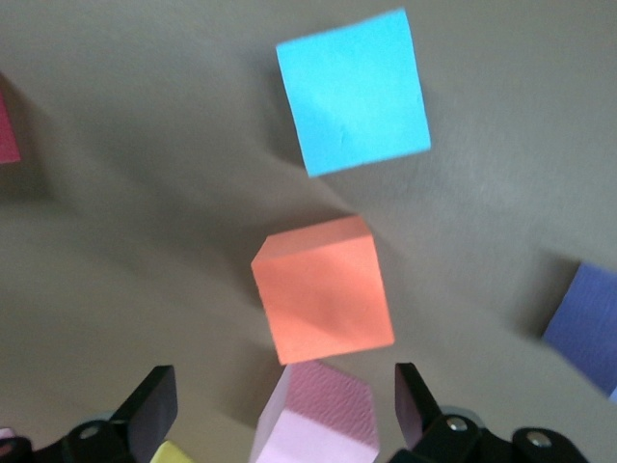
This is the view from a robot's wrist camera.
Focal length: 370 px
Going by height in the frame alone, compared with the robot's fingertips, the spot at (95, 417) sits lower.
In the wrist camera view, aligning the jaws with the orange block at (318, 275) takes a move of 1.5 centimeters right and 3.7 centimeters up.
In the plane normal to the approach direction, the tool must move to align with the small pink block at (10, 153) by 17.9 centimeters left and 10.1 centimeters up.
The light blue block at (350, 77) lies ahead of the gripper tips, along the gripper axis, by 1.7 centimeters.
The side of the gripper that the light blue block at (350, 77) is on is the right.
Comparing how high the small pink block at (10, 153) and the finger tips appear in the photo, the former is higher.
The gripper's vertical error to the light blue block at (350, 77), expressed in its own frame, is 12.8 centimeters up.
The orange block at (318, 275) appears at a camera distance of 18.3 centimeters.
